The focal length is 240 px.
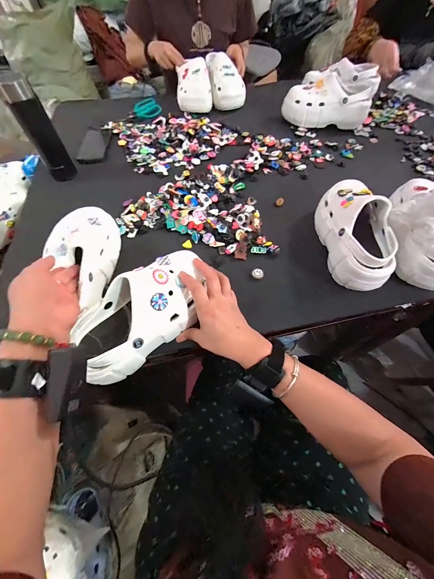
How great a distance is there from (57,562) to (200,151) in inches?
39.92

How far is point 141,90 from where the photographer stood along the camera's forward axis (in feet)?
6.522

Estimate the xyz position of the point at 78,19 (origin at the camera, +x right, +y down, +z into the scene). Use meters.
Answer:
(-1.013, -1.972, 1.742)

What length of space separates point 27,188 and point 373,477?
920 millimetres

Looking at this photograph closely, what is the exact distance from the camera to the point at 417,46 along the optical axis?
3.214ft

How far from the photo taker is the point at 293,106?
0.734 m

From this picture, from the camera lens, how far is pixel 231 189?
607mm

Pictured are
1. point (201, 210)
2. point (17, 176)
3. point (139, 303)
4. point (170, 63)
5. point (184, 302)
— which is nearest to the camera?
point (139, 303)

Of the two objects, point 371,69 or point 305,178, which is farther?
point 371,69

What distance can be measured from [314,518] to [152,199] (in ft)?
2.018

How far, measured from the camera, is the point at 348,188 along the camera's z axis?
1.589ft

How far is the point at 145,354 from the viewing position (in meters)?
0.366

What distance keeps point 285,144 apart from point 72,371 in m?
0.773

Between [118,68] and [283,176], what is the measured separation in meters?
2.217

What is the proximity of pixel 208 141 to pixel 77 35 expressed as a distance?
210.7cm

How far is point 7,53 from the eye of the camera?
5.286ft

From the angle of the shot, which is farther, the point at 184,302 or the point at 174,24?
the point at 174,24

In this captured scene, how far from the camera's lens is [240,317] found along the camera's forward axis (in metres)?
0.382

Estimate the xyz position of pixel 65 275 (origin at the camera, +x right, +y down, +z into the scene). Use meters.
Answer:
(-0.233, -0.022, 0.366)

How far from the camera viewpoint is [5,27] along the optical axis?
1535mm

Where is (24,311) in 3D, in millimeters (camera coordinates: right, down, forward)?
(-208, 23, 257)

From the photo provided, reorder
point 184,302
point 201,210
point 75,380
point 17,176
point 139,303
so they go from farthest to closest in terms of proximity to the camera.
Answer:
point 17,176 > point 201,210 > point 184,302 > point 139,303 > point 75,380

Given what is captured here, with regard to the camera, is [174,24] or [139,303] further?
[174,24]
